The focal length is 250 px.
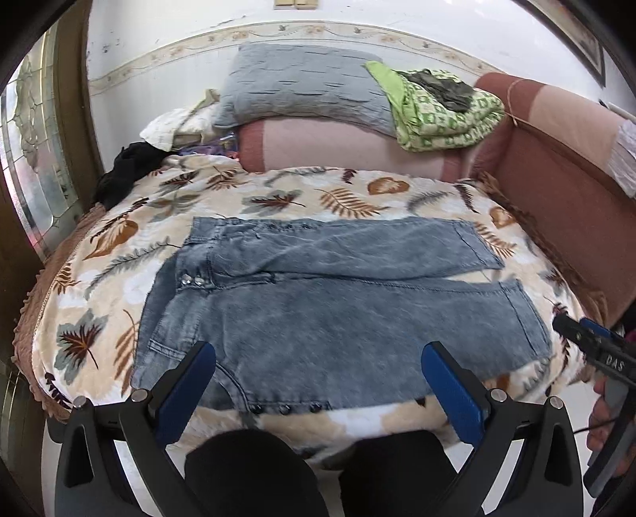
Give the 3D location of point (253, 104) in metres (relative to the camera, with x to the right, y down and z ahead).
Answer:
(-0.202, -0.529, 0.611)

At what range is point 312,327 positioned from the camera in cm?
29.1

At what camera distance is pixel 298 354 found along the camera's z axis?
267mm

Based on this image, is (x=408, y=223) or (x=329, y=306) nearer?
(x=329, y=306)

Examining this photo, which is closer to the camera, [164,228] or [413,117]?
[164,228]

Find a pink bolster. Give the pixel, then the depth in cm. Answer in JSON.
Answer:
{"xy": [338, 147], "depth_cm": 70.8}

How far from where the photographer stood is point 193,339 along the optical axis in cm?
26.8

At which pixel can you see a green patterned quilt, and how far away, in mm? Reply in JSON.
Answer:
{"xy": [437, 107], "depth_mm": 548}

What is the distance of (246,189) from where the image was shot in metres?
0.615

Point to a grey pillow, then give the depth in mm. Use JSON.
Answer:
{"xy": [302, 92], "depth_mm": 594}

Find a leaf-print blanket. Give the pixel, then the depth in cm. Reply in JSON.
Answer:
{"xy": [119, 271], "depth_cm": 35.9}

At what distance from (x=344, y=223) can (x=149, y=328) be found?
1.311 ft

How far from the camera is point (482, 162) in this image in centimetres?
70.4

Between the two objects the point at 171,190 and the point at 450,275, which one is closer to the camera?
the point at 450,275

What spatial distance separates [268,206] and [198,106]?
0.557 meters

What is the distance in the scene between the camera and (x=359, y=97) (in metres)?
0.601

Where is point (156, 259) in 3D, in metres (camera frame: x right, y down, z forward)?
(-0.303, -0.027, 0.387)

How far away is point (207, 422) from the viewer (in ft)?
0.753

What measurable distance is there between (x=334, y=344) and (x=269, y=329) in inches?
3.13

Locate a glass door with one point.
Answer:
(32,159)

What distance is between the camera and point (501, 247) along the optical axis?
477 millimetres

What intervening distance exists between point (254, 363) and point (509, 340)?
0.367 meters
